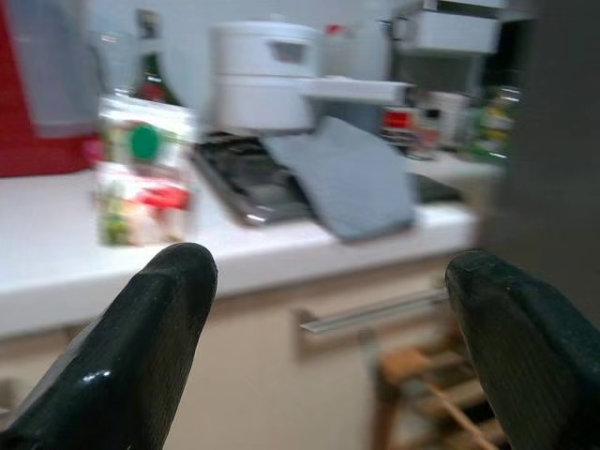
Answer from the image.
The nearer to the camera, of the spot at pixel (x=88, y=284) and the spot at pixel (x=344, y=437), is the spot at pixel (x=88, y=284).
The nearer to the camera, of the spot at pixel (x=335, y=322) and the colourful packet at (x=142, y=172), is the colourful packet at (x=142, y=172).
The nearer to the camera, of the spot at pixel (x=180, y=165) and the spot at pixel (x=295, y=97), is the spot at pixel (x=180, y=165).
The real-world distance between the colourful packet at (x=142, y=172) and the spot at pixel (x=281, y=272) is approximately 14.9 centimeters.
